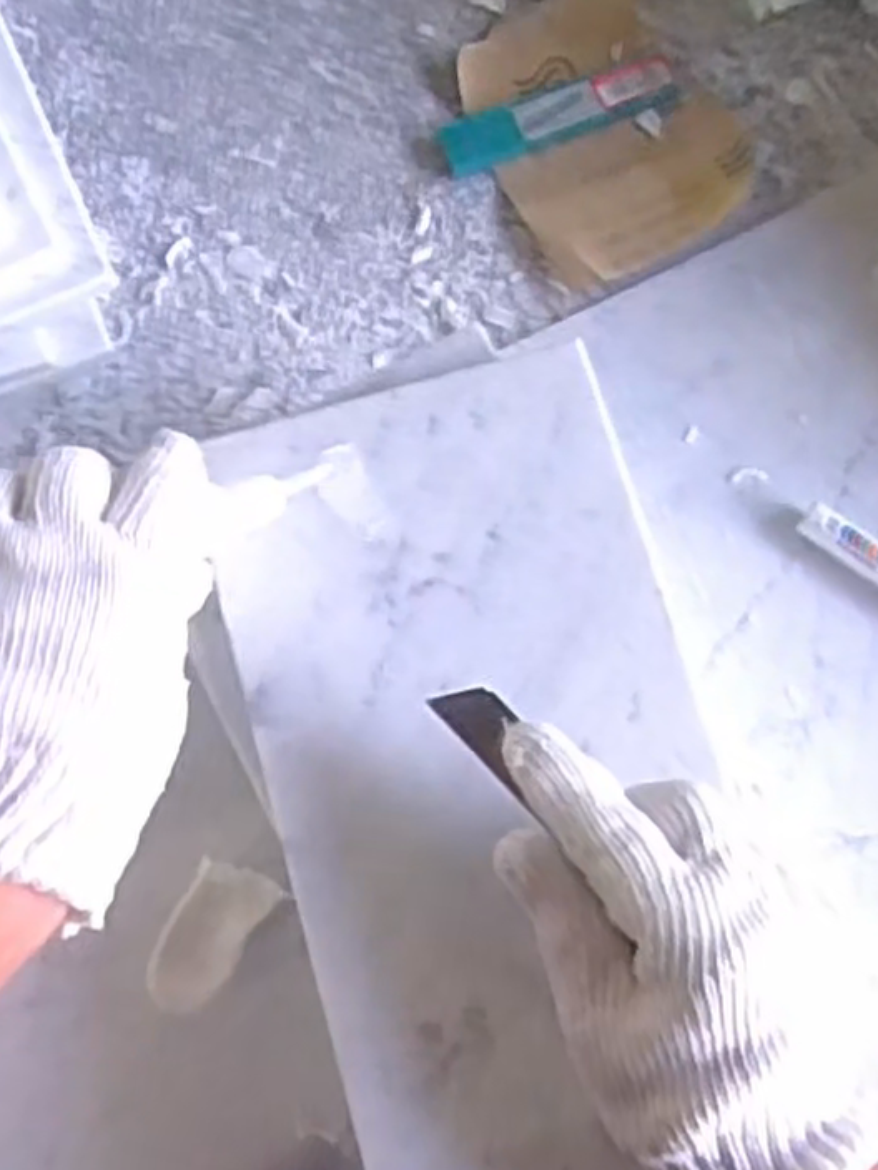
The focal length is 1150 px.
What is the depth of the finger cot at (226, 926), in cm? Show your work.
Edges: (254, 870), (154, 1003)
True size ≈ 6.5 cm
Apparent size = √((254 - 154)² + (1003 - 870)²) = 166 px
Distance = focal length · true size / apparent size = 1150 · 6.5 / 166 = 45.0 cm
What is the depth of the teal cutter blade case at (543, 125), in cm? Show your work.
Edges: (443, 155), (671, 70)
True size ≈ 11.3 cm
Apparent size = √((671 - 443)² + (155 - 70)²) = 243 px
Distance = focal length · true size / apparent size = 1150 · 11.3 / 243 = 53.5 cm
